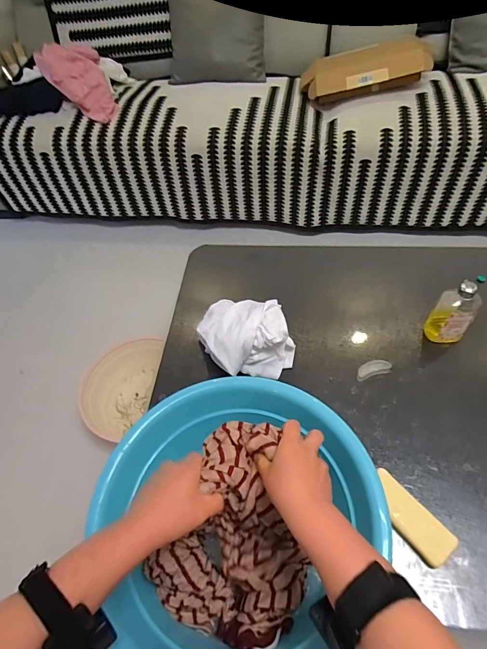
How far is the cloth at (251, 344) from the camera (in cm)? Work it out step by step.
Opposite edges: (199, 340), (293, 341)
True span ≈ 17.2 cm
Span in the image = √((293 - 199)² + (341 - 340)²) = 94 px
Focal length ≈ 370 px
Depth = focal length × true span / span in the image = 370 × 17.2 / 94 = 67.7 cm
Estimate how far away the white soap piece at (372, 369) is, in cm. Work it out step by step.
Opposite edges: (356, 376), (392, 365)
True span ≈ 6.7 cm
Span in the image = √((392 - 356)² + (376 - 365)²) = 38 px
Depth = focal length × true span / span in the image = 370 × 6.7 / 38 = 65.2 cm
